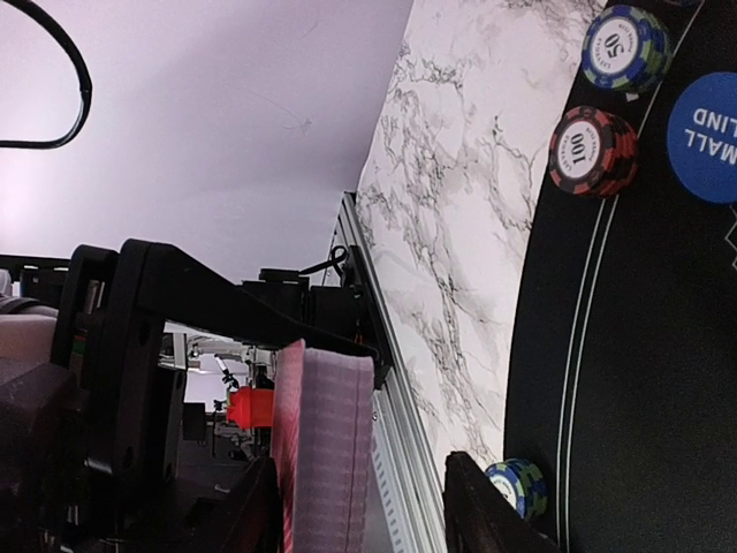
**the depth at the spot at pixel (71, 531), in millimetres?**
From the look of it, the spot at pixel (71, 531) is 82 mm from the camera.

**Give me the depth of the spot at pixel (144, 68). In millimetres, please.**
The spot at pixel (144, 68) lies at roughly 422 mm from the camera.

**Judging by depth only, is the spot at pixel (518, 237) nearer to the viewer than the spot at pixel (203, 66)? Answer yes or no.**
Yes

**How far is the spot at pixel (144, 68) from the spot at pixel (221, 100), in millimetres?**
The spot at pixel (144, 68) and the spot at pixel (221, 100) are 119 mm apart.

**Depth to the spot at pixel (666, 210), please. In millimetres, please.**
In this image, the depth of the spot at pixel (666, 210) is roughly 121 mm.

